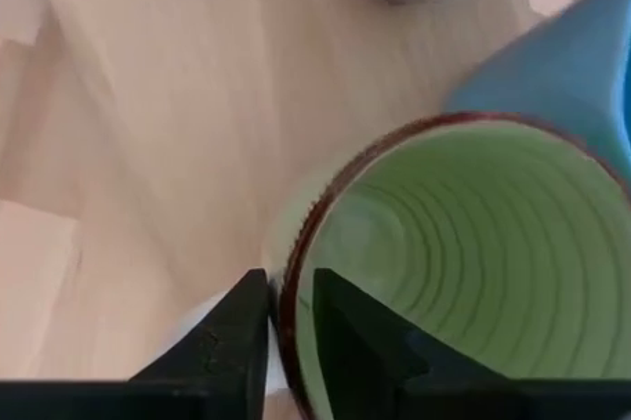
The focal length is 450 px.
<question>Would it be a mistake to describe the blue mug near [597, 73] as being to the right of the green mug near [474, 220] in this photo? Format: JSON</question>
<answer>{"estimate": "no"}</answer>
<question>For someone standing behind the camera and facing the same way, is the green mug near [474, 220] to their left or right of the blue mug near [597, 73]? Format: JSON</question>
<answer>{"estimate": "left"}</answer>
